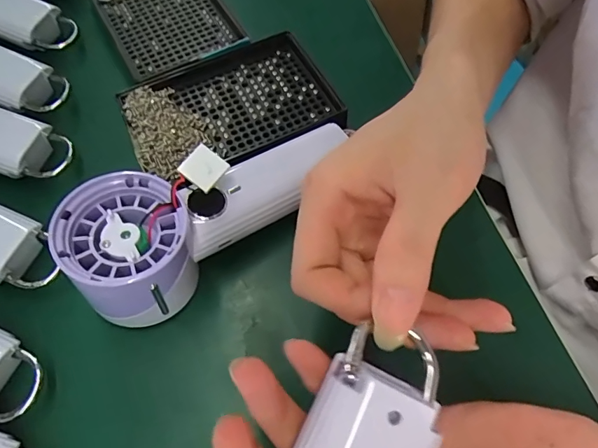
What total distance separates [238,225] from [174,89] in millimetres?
130

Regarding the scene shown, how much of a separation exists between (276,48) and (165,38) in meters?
0.09

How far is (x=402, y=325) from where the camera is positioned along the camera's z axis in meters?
0.16

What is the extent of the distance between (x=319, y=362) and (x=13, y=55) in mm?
312

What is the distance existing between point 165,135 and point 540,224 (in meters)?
0.27

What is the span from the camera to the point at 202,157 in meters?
0.23

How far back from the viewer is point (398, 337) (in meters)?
0.16

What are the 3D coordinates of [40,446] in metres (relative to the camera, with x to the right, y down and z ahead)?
(-0.132, 0.113, 0.227)

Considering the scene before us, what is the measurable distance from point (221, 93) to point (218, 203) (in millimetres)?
109

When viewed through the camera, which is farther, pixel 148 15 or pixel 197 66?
pixel 148 15

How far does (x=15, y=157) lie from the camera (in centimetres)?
27.4

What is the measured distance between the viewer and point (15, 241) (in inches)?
9.66

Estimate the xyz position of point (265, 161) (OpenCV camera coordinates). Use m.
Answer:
(-0.020, -0.037, 0.258)

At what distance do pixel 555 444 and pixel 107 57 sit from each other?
36.9cm

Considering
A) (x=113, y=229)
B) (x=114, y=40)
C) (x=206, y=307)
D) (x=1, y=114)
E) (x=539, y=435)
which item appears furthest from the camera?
(x=114, y=40)

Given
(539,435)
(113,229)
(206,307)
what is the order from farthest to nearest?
(206,307)
(113,229)
(539,435)

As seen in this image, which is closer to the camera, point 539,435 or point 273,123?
point 539,435

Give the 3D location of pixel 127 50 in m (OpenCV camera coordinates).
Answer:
(-0.132, -0.134, 0.332)

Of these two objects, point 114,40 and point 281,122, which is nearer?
point 281,122

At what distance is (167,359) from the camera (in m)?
0.24

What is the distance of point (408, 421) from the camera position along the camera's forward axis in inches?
5.34

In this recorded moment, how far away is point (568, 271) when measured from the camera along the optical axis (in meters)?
0.30

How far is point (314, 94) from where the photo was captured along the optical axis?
1.010 feet
